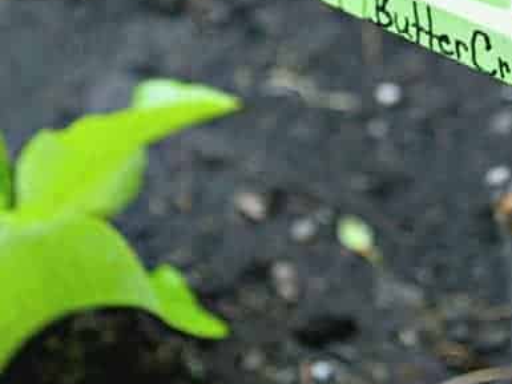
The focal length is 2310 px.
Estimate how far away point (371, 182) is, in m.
0.58
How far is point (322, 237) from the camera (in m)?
0.56
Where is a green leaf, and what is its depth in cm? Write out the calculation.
Pixel: (108, 152)
Edges: (17, 205), (217, 91)
Size in pixels = √((217 - 17)² + (205 - 91)²) = 230 px
Physical size ≈ 4.8 cm
Depth = focal length × physical size / size in pixels = 2310 × 4.8 / 230 = 48.2 cm
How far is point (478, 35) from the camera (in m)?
0.39
